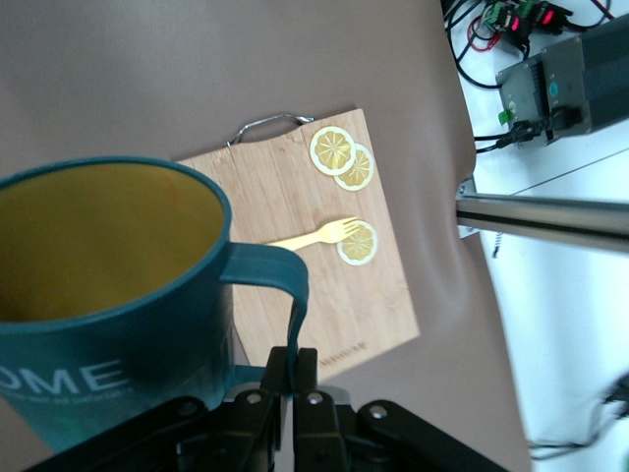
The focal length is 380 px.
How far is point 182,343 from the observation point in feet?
0.347

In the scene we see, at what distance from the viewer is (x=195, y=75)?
16.96 inches

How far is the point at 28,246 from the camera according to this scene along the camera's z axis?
13.1cm

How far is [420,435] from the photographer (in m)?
0.100

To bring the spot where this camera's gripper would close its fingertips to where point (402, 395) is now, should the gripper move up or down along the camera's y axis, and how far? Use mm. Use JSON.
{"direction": "down", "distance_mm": 174}

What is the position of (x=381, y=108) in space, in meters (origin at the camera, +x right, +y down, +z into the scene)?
(0.084, -0.172, 0.499)

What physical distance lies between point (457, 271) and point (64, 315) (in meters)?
0.519

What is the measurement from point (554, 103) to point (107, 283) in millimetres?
567

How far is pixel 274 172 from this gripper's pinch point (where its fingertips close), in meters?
0.329

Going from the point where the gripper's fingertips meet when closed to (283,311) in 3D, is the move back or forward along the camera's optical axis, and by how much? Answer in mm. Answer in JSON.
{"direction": "forward", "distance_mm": 324}

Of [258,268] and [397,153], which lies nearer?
[258,268]

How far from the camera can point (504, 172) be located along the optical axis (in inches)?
23.18

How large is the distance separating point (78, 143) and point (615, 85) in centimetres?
64.0

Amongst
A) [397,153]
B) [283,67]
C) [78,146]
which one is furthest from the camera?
[397,153]

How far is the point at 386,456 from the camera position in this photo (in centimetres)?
10.6

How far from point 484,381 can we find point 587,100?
43.7cm

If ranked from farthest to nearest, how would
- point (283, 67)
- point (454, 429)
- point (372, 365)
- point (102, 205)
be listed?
point (454, 429), point (372, 365), point (283, 67), point (102, 205)

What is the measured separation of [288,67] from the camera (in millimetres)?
459

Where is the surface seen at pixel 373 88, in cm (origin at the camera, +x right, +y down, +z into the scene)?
(7.3, -19.6, 49.3)

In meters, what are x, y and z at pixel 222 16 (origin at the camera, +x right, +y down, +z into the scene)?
(-0.108, -0.255, 0.430)

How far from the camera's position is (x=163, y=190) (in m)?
0.140

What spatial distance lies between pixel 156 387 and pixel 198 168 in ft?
1.176

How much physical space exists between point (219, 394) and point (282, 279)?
0.054 metres

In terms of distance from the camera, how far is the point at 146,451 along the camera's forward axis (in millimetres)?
96

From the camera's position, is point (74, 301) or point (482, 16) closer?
point (74, 301)

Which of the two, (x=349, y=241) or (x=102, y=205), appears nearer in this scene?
(x=102, y=205)

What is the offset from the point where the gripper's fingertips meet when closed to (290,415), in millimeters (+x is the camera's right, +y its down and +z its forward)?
(-14, 94, 174)
